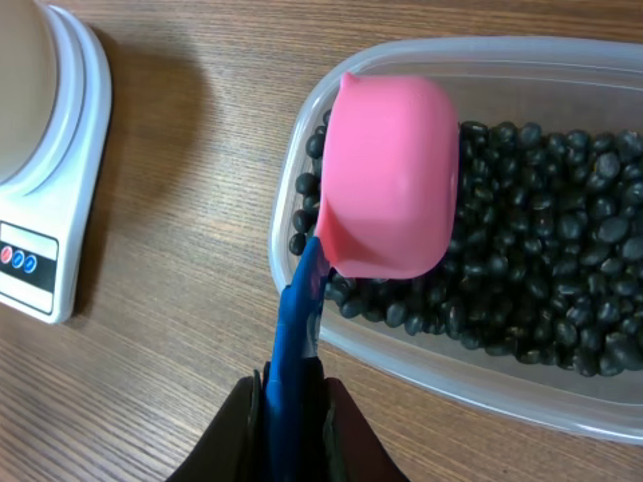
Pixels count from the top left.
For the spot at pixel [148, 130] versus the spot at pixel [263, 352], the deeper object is the spot at pixel [148, 130].
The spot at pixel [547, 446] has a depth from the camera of 0.201 m.
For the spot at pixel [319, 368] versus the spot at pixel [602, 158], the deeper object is the spot at pixel [602, 158].
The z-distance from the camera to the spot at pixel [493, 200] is 0.190 m.
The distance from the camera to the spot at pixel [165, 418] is 0.270 m.
